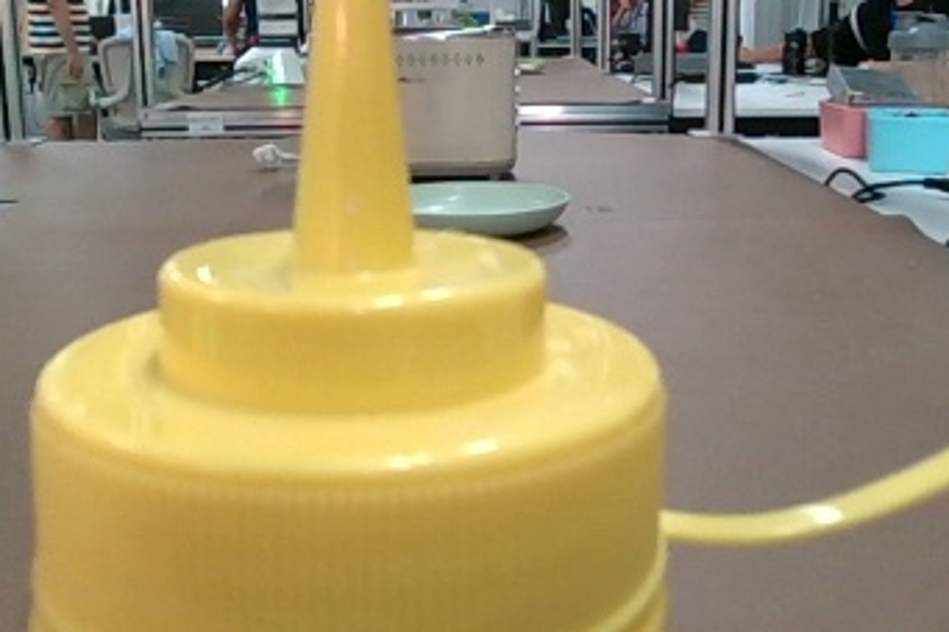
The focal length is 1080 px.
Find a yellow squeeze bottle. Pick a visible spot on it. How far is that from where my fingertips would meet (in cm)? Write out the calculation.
Where the fingertips would meet: pixel (391, 622), depth ~ 16.4 cm
Yellow squeeze bottle: pixel (349, 627), depth ~ 7.8 cm
Forward = object depth - fingertip depth = 7.8 - 16.4 = -8.6 cm
Right of the fingertips ~ 0.3 cm
Down from the fingertips ~ -3.1 cm
Total distance = sqrt(forward**2 + right**2 + down**2) = sqrt((-8.6)**2 + 0.3**2 + (-3.1)**2) = 9.1 cm
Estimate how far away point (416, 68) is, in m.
1.253
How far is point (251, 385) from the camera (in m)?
0.085
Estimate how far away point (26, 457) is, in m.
0.493
